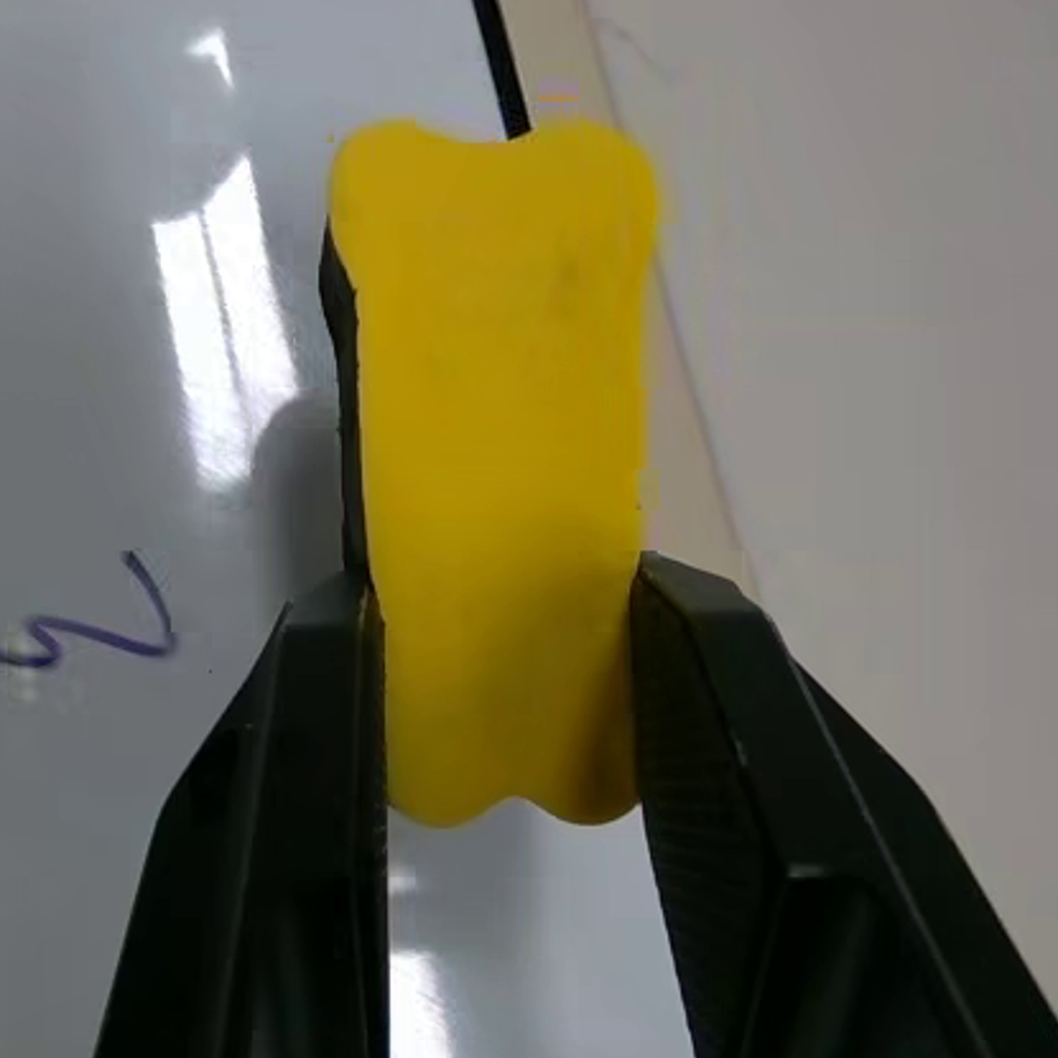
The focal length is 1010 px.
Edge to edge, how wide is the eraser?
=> 1.0 inches
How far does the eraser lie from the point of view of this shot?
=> 3.7 inches
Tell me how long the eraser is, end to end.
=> 2.4 inches
